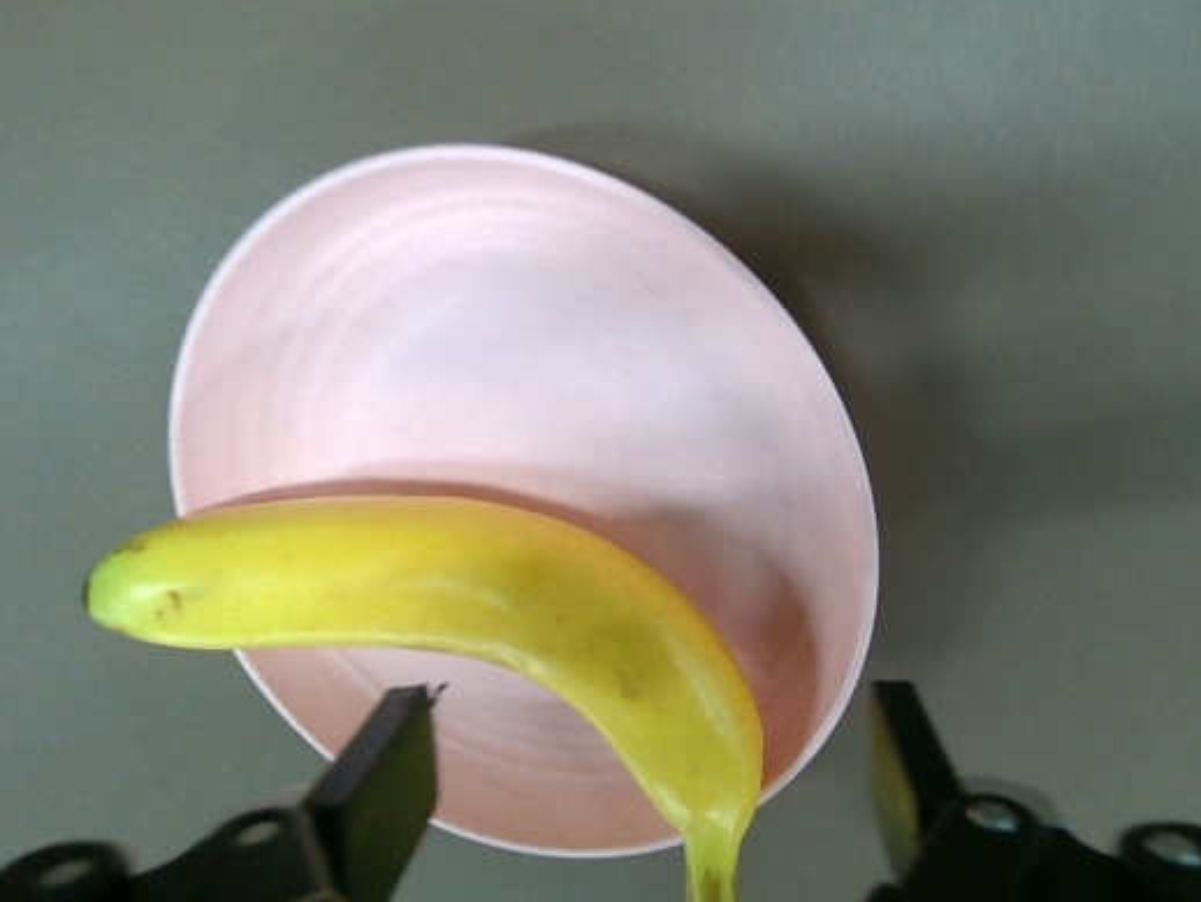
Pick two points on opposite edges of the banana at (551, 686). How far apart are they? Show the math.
True size: about 16.2 cm
Edges: (216, 510), (760, 796)
Size in pixels = sqrt((760 - 216)^2 + (796 - 510)^2) = 615 px
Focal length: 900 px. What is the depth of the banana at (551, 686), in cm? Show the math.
Distance = focal length * true size / size in pixels = 900 * 16.2 / 615 = 23.7 cm
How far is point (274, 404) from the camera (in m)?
0.257
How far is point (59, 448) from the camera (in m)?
0.297
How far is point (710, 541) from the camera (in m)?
0.244
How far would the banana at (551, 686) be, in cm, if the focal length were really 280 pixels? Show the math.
Distance = focal length * true size / size in pixels = 280 * 16.2 / 615 = 7.4 cm
